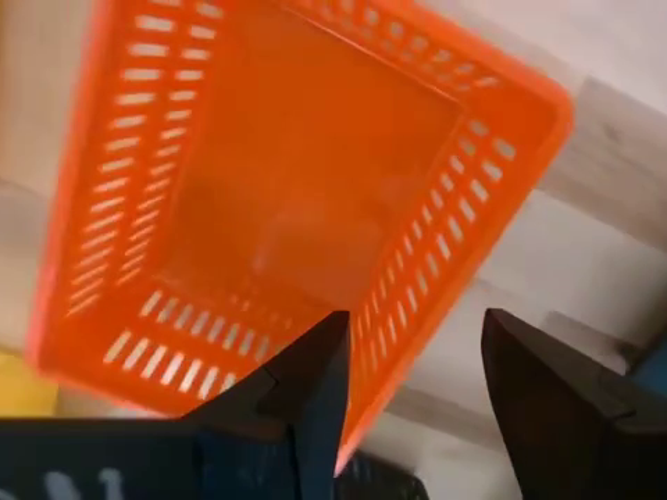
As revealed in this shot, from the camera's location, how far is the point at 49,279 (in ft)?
0.459

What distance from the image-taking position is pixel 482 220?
0.125 meters

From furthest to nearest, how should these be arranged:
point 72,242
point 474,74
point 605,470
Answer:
1. point 72,242
2. point 474,74
3. point 605,470

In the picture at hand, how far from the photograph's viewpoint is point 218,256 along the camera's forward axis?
19.8cm

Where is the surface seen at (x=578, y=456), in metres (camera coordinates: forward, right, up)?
(0.064, 0.037, -0.031)

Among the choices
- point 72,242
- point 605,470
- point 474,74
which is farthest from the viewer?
point 72,242

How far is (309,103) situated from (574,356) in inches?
4.94

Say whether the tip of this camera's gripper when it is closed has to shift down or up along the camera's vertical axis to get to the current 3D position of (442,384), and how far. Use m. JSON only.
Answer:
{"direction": "down", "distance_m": 0.048}

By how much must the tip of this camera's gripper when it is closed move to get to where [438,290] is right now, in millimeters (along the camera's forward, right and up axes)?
(29, 12, 6)

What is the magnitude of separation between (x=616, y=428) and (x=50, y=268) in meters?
0.146

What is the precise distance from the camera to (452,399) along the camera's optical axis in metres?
0.226

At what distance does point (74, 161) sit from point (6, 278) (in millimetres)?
129

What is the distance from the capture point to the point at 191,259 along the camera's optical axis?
199 millimetres

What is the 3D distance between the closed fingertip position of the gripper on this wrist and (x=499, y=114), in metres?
0.073

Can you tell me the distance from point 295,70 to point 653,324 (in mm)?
190

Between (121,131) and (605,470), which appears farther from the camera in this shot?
(121,131)

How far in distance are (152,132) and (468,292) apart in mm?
139

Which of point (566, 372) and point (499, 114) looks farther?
point (499, 114)

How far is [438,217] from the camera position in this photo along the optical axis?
15.6 cm

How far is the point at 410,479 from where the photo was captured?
0.238m

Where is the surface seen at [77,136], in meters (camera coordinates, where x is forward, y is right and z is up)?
(0.121, -0.065, 0.029)

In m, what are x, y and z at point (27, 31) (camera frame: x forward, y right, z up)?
(0.167, -0.106, 0.076)

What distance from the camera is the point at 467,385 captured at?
0.220 m

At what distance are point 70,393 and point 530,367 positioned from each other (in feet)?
0.812

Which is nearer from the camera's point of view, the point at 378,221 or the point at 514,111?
the point at 514,111

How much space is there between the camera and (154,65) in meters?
0.135

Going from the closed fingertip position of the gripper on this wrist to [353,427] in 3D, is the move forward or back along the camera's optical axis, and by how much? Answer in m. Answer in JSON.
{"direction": "forward", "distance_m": 0.053}
